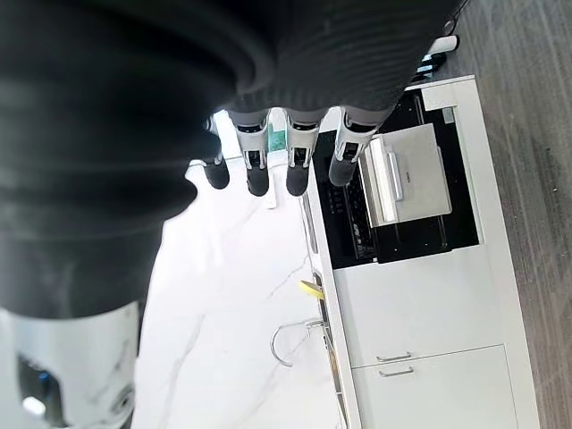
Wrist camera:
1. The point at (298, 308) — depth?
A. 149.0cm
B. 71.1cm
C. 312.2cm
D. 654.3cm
A
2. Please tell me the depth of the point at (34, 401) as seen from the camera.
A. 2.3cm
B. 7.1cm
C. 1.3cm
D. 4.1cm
B
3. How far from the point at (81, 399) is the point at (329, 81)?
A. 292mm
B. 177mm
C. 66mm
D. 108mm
D
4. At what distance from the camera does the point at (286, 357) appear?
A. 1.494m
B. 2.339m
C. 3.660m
A
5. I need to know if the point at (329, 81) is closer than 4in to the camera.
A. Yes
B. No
A
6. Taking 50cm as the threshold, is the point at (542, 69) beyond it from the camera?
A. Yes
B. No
A
